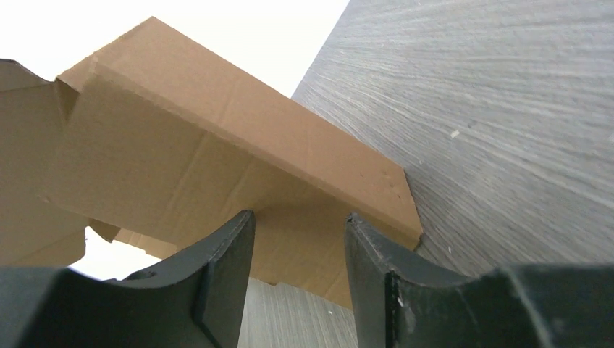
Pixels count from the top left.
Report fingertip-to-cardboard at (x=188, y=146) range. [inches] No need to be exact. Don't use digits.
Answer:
two inches
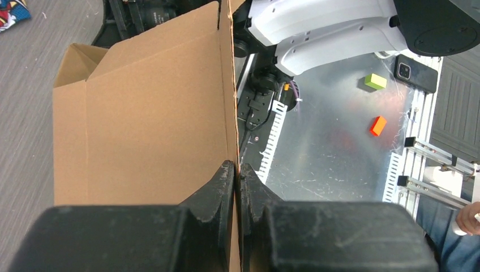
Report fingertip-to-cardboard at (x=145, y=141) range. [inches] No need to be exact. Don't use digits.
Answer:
four inches
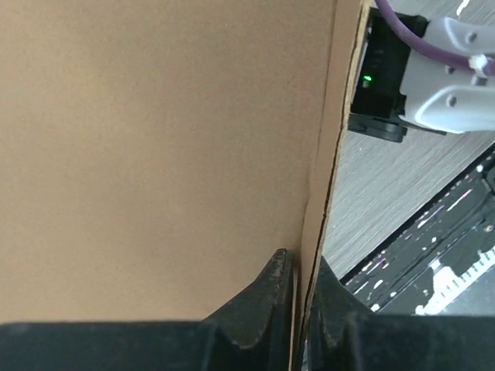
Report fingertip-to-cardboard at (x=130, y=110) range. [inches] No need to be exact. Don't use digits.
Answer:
three inches
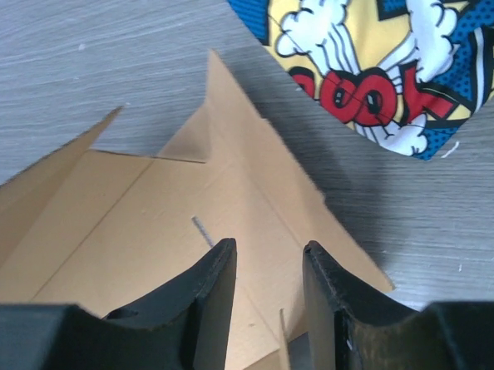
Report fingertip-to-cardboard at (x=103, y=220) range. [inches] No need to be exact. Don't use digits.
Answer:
nine inches
